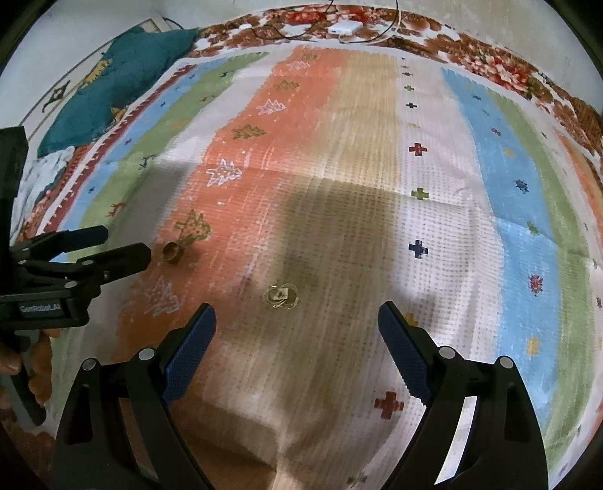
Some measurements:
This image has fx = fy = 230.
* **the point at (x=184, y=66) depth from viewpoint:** 0.457 meters.
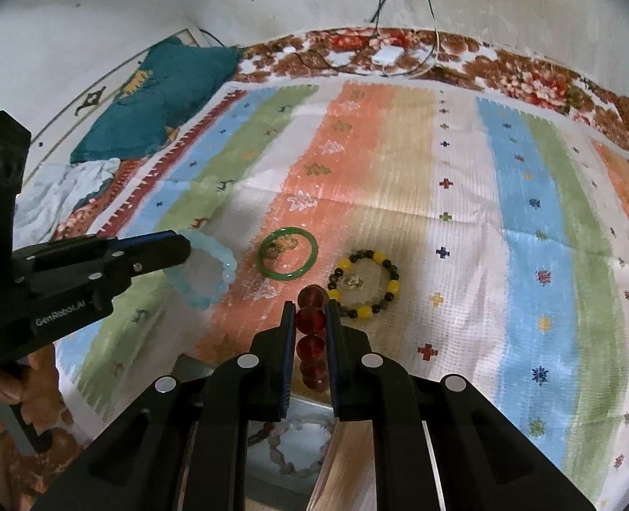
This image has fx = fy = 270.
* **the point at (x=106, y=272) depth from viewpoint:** 0.098 meters.
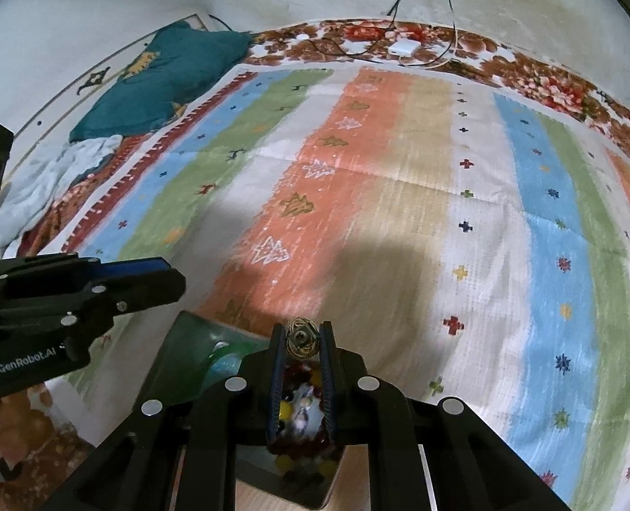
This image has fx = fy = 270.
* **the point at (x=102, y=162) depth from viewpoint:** 0.489 meters.
